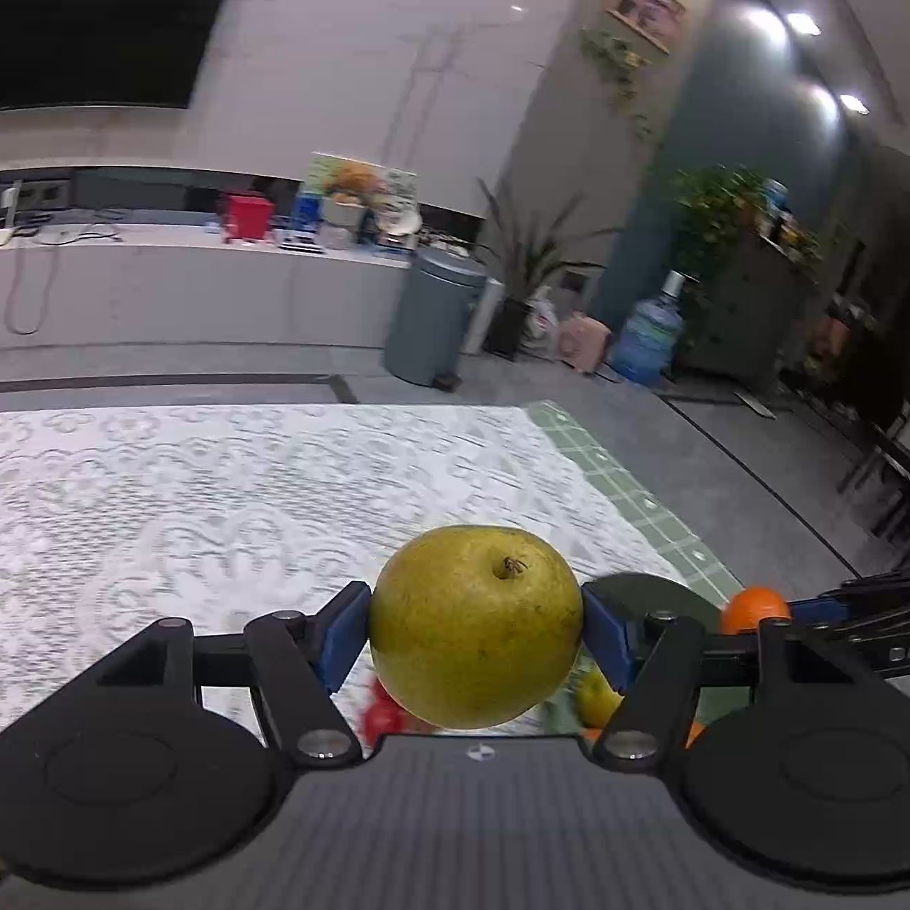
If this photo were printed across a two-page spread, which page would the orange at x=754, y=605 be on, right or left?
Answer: right
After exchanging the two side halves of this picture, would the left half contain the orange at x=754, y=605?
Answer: yes
